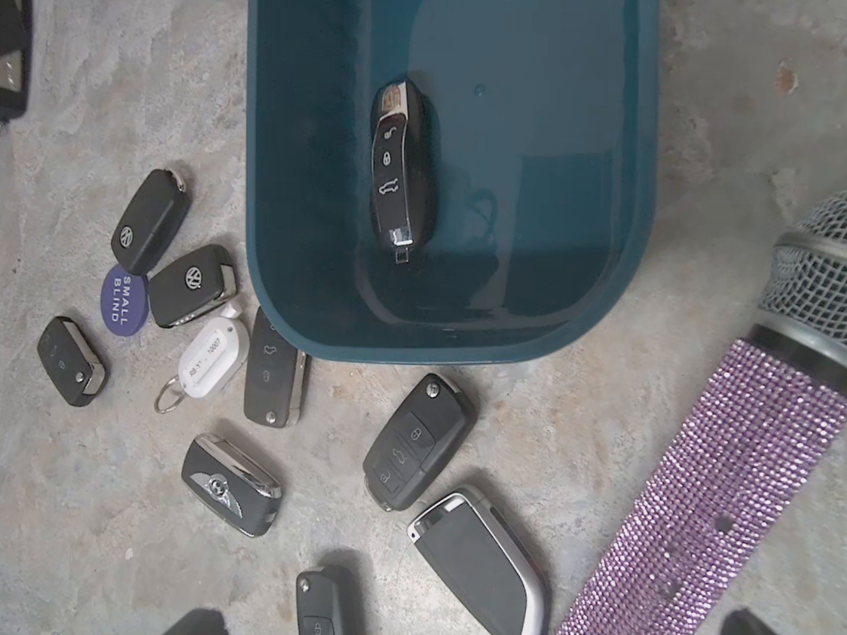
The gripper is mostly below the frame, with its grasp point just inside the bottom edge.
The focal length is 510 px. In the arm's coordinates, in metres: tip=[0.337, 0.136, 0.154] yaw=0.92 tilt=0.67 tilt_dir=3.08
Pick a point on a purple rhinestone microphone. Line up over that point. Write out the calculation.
Purple rhinestone microphone: pixel (703, 490)
Going straight down, the gripper lands at: (600, 484)
Offset right in the picture ≈ 0.041 m
Offset up in the picture ≈ 0.009 m
Picture right, in the arm's axes = (cos(yaw), sin(yaw)) = (cos(0.92), sin(0.92)) = (0.606, 0.796)
Picture up, in the arm's axes = (-sin(yaw), cos(yaw)) = (-0.796, 0.606)
Move = offset right × picture right + offset up × picture up = 0.041 × (0.606, 0.796) + 0.009 × (-0.796, 0.606) = (0.018, 0.038) m
Goal = tip + move = (0.337, 0.136) + (0.018, 0.038) = (0.355, 0.174) m
Distance to move = √(0.018² + 0.038²) = 0.042 m
Lined up already (within 0.02 m)? 0.042 ≥ 0.02, so no
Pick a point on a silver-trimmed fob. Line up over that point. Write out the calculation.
Silver-trimmed fob: pixel (402, 172)
Going straight down, the gripper lands at: (600, 484)
Offset right in the picture ≈ -0.089 m
Offset up in the picture ≈ 0.136 m
Picture right, in the arm's axes = (cos(yaw), sin(yaw)) = (cos(0.92), sin(0.92)) = (0.606, 0.796)
Picture up, in the arm's axes = (-sin(yaw), cos(yaw)) = (-0.796, 0.606)
Move = offset right × picture right + offset up × picture up = -0.089 × (0.606, 0.796) + 0.136 × (-0.796, 0.606) = (-0.162, 0.012) m
Goal = tip + move = (0.337, 0.136) + (-0.162, 0.012) = (0.175, 0.148) m
Distance to move = √((-0.162)² + 0.012²) = 0.162 m
Lined up already (within 0.02 m)? 0.162 ≥ 0.02, so no
